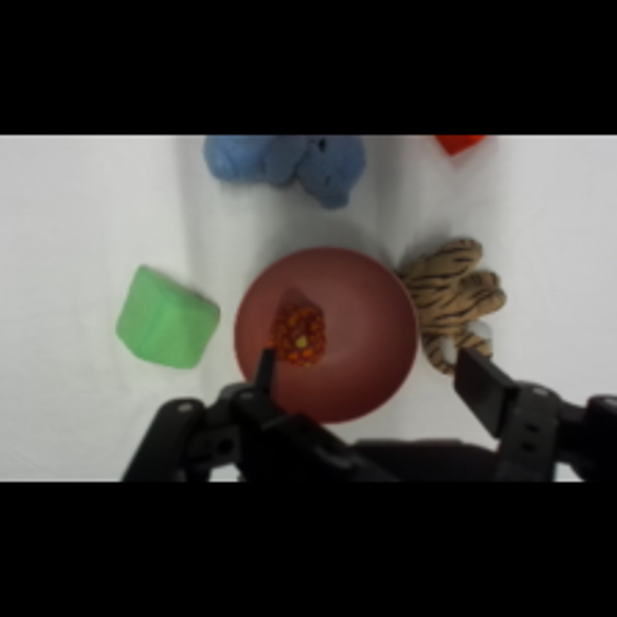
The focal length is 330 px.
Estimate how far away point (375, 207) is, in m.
0.35
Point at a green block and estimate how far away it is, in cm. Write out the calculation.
Pixel: (163, 323)
Opposite edges: (124, 303), (204, 345)
Span in the image = sqrt((204 - 124)^2 + (345 - 303)^2) = 90 px
Real span ≈ 9.5 cm
Depth = focal length * real span / span in the image = 330 * 9.5 / 90 = 34.8 cm
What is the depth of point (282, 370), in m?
0.37
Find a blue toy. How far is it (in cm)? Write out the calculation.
Pixel: (329, 169)
Opposite edges: (213, 172), (362, 172)
Span in the image = 362 - 213 = 149 px
Real span ≈ 13.6 cm
Depth = focal length * real span / span in the image = 330 * 13.6 / 149 = 30.1 cm
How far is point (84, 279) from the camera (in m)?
0.36
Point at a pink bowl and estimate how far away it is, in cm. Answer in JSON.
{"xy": [370, 323], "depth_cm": 36.2}
